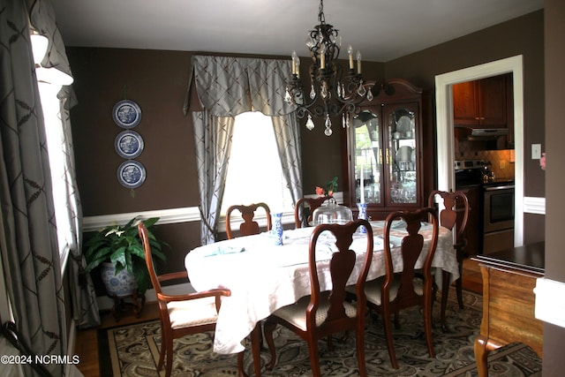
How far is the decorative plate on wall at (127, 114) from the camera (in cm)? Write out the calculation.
Endpoints: (112, 114), (141, 114)
Physical size ≈ 27.7 cm
Apparent size = 141 - 112 = 29 px
Focal length ≈ 400 px
Depth = focal length · physical size / apparent size = 400 · 27.7 / 29 = 382.1 cm
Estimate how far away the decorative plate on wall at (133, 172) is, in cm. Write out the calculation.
Endpoints: (117, 174), (146, 174)
Physical size ≈ 28.1 cm
Apparent size = 146 - 117 = 29 px
Depth = focal length · physical size / apparent size = 400 · 28.1 / 29 = 387.6 cm
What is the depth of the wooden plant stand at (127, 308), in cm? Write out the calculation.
Endpoints: (111, 309), (144, 305)
Physical size ≈ 29.6 cm
Apparent size = √((144 - 111)² + (309 - 305)²) = 33 px
Depth = focal length · physical size / apparent size = 400 · 29.6 / 33 = 358.8 cm
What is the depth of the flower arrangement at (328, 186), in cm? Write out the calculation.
Endpoints: (315, 193), (338, 181)
Physical size ≈ 28.7 cm
Apparent size = √((338 - 315)² + (193 - 181)²) = 26 px
Depth = focal length · physical size / apparent size = 400 · 28.7 / 26 = 441.5 cm
